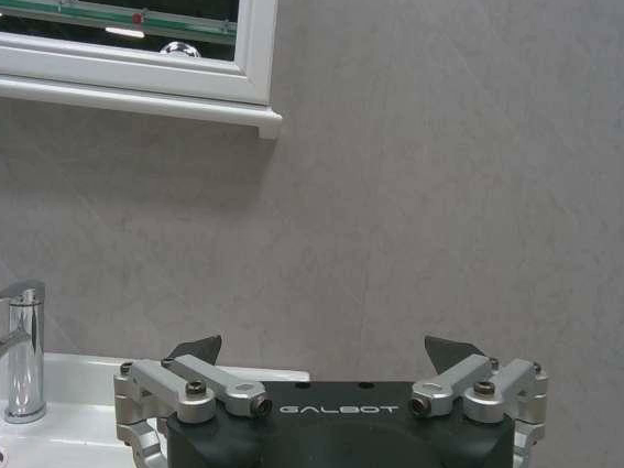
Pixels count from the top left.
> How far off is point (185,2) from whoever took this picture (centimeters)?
56.7 centimeters.
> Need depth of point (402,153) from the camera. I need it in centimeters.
66.8 centimeters.
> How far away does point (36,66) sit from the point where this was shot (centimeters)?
50.5 centimeters.
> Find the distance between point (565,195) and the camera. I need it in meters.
0.699 meters.
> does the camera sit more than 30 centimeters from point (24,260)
Yes.
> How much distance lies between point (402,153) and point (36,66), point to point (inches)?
19.7 inches.
